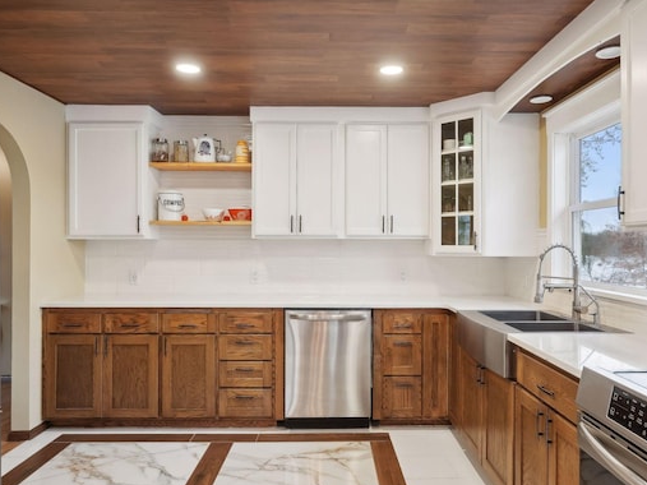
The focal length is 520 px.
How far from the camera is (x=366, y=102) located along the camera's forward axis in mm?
3770

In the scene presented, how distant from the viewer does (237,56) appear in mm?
2855

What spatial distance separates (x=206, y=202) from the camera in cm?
425

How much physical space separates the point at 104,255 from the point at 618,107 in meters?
3.78

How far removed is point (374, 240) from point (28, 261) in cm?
248

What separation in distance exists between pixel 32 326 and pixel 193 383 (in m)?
1.13

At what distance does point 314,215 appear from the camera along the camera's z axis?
391 cm

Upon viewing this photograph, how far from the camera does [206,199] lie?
168 inches

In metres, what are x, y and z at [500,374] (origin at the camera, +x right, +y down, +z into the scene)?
(0.85, 0.63, 2.44)

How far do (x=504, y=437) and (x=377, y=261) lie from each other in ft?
6.65

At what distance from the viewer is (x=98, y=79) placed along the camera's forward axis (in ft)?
10.8

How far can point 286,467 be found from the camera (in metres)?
2.97

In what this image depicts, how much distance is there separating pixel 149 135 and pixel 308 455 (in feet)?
8.53

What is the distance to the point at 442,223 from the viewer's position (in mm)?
3814

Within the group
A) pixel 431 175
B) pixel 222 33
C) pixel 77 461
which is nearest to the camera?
pixel 222 33

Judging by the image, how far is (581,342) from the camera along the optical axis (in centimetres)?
210

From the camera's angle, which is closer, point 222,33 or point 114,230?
point 222,33

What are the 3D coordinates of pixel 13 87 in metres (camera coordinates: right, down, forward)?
(-1.94, -0.97, 3.29)

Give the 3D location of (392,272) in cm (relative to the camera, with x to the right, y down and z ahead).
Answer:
(57, 25, 423)

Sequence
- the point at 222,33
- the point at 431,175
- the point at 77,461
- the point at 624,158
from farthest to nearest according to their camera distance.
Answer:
the point at 431,175 → the point at 77,461 → the point at 222,33 → the point at 624,158

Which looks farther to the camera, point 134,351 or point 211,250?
point 211,250

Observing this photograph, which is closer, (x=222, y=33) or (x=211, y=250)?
(x=222, y=33)

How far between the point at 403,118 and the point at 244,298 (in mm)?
1816
